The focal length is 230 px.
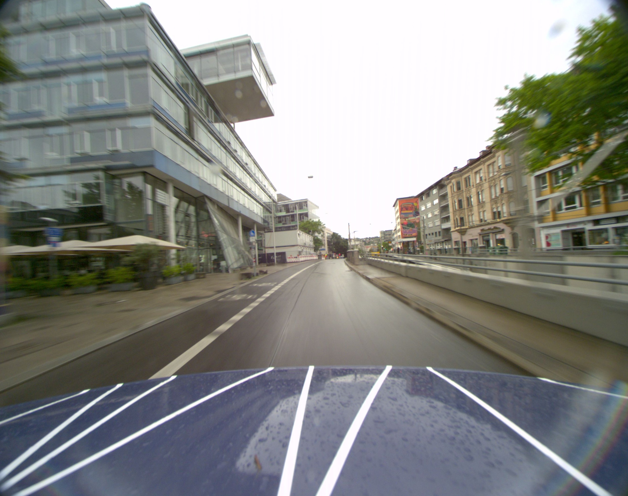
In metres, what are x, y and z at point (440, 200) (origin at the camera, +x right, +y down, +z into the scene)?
(30.46, -11.47, 56.13)

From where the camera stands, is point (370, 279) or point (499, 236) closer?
point (370, 279)

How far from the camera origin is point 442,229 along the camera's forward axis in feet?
183

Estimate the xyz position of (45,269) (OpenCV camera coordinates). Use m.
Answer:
(-23.15, 1.88, 19.47)

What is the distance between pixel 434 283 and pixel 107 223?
20290mm

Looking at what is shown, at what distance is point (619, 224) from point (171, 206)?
4083cm

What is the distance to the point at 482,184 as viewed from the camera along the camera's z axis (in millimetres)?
41193

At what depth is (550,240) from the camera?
2942 cm

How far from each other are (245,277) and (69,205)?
13.8m

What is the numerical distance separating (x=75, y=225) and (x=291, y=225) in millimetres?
58174

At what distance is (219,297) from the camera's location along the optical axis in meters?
8.75

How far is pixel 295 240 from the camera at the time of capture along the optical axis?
40451 millimetres

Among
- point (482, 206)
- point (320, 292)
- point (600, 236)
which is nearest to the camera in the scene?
point (320, 292)

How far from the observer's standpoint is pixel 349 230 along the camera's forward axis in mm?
35172

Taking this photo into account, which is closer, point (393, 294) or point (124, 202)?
point (393, 294)

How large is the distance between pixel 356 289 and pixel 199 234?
1940 centimetres

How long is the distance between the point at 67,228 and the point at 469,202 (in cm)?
5665

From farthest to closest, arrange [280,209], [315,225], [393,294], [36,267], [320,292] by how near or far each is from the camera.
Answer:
1. [280,209]
2. [315,225]
3. [36,267]
4. [320,292]
5. [393,294]

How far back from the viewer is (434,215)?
59.4 m

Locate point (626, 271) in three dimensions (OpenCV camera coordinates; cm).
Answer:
(1255, 95, 935)

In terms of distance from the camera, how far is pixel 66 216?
15.6 meters

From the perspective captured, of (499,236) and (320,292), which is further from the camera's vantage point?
(499,236)

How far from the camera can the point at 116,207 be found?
1651 centimetres
